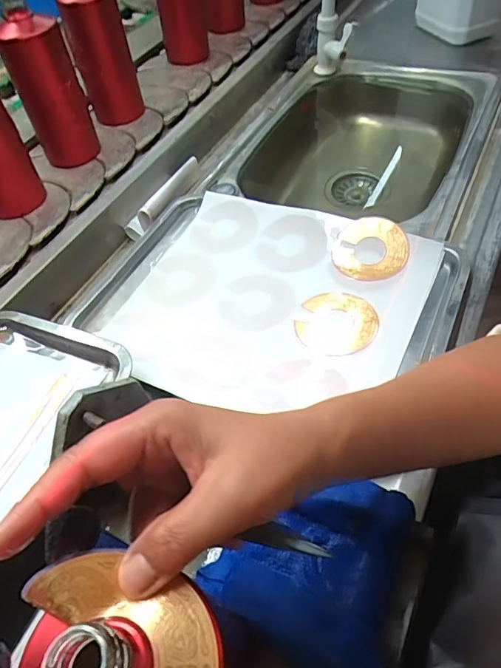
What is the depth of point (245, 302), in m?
0.497
